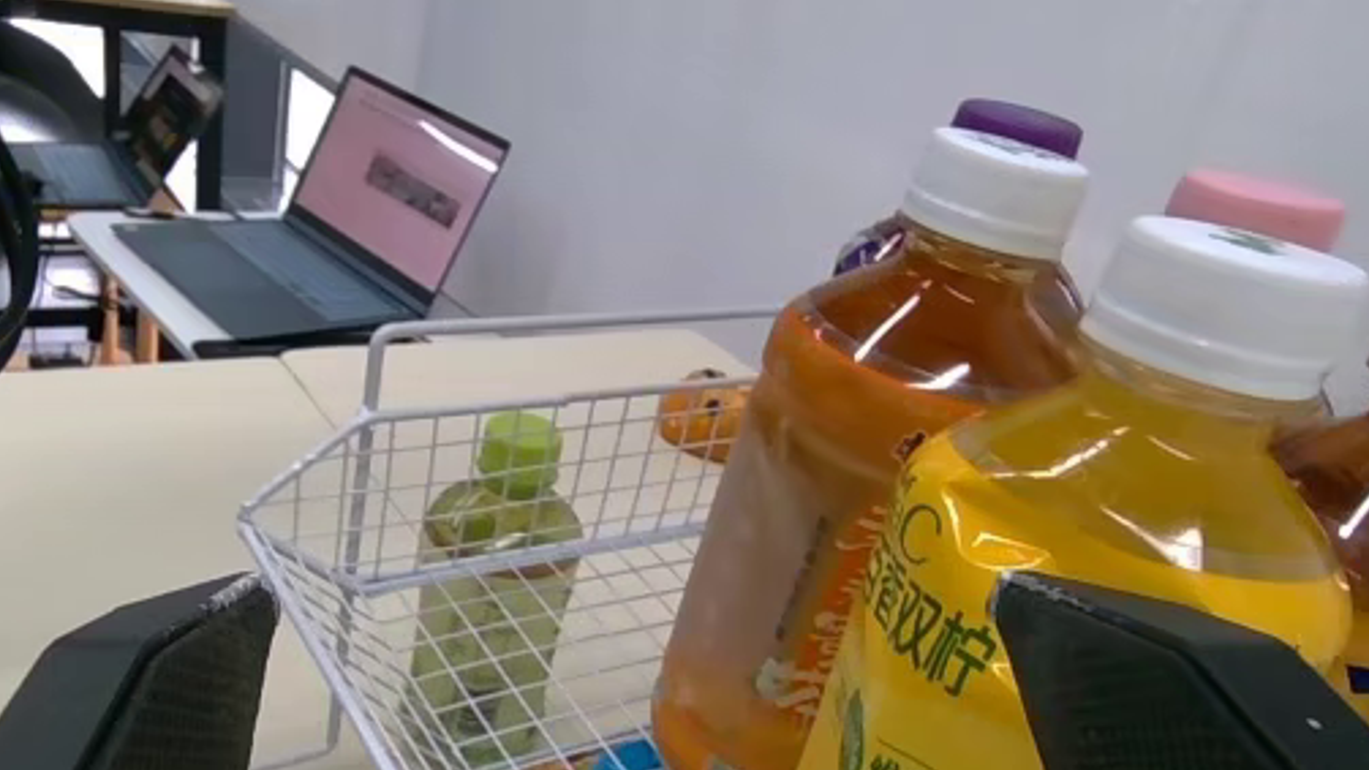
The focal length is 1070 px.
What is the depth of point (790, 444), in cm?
21.3
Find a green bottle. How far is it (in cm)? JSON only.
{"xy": [485, 627], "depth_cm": 36.5}
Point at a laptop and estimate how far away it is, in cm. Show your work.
Pixel: (401, 175)
Edge pixels: (209, 315), (483, 128)
Span in the image = √((483 − 209)² + (315 − 128)²) = 332 px
Real span ≈ 34.8 cm
Depth = focal length × real span / span in the image = 1070 × 34.8 / 332 = 112.2 cm
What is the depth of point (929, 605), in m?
0.145
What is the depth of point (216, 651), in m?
0.085
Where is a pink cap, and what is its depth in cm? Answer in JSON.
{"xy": [1277, 202], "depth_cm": 20.0}
